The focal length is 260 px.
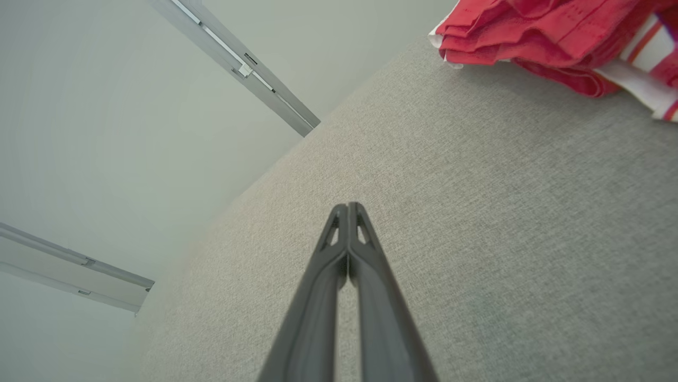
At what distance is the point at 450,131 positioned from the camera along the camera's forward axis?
211 millimetres

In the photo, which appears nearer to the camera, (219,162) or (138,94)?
(138,94)

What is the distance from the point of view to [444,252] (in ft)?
0.538

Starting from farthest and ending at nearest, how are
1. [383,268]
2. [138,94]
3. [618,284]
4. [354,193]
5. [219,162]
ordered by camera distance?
1. [219,162]
2. [138,94]
3. [354,193]
4. [618,284]
5. [383,268]

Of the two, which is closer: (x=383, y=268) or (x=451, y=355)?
(x=383, y=268)

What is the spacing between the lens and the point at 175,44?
55.7cm

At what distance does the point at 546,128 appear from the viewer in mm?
161

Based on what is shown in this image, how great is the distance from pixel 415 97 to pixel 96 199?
0.956 m

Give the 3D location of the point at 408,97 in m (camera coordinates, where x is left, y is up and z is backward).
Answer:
(-0.074, 0.097, -0.277)

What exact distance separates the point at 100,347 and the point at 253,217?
1006 mm

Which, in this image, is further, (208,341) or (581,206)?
(208,341)

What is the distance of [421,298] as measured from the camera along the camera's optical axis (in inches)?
6.29

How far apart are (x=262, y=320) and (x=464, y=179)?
0.699 feet

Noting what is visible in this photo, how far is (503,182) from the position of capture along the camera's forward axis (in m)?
0.162

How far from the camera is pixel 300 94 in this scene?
0.708 metres

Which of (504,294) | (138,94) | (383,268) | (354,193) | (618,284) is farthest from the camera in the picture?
(138,94)

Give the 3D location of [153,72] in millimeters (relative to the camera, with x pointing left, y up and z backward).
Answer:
(421, 265, -584)

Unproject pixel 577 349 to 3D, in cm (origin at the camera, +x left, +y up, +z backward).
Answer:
(-10.3, -6.9, -10.7)

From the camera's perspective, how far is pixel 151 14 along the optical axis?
0.511m

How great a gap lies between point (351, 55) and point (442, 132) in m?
0.538

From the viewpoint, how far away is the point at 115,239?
0.892 metres

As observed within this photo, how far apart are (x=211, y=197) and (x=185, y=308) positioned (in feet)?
1.776

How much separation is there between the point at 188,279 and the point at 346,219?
441 millimetres
